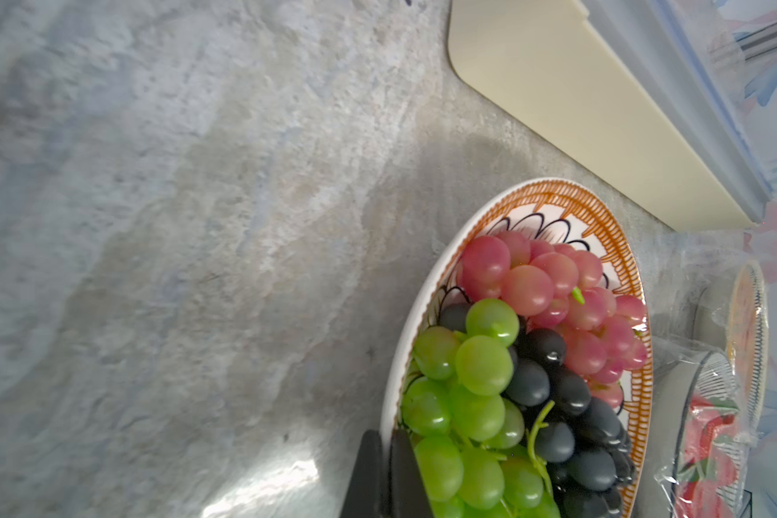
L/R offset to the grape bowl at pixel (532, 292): 2.2 inches right
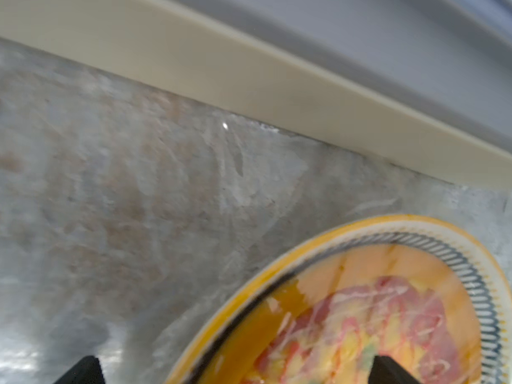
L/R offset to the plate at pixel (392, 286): 2.7 inches right
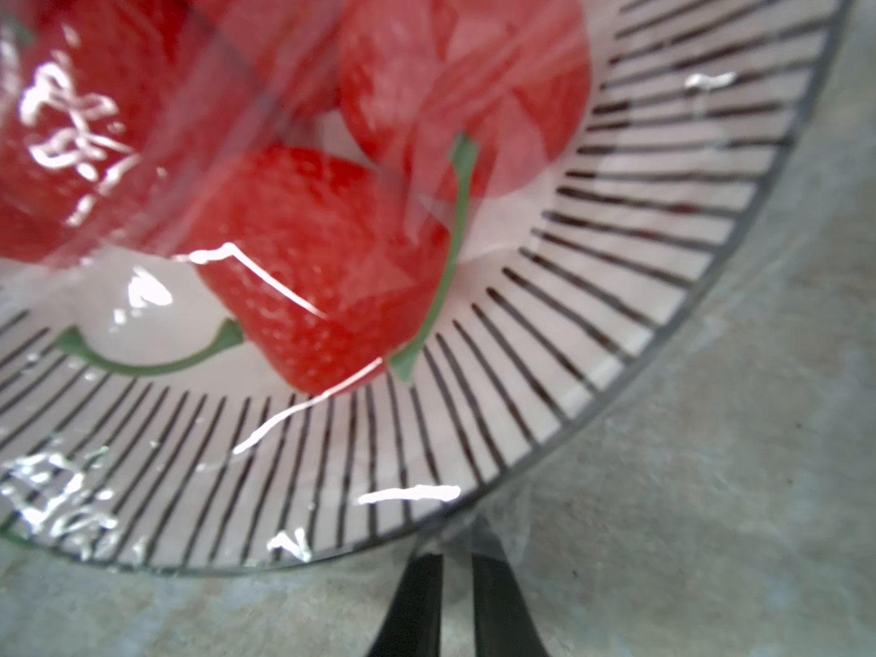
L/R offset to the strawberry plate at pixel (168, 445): 2.4 inches left
